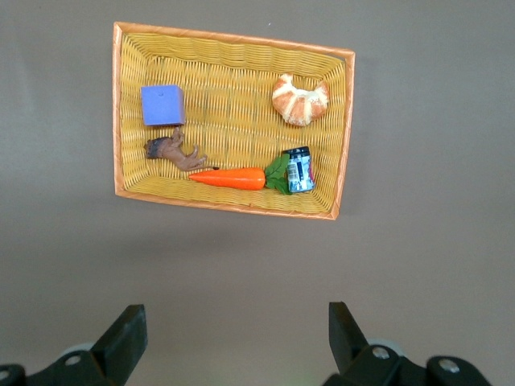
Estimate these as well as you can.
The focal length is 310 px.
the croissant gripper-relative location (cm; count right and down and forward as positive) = 8.6, -16.6, 38.9
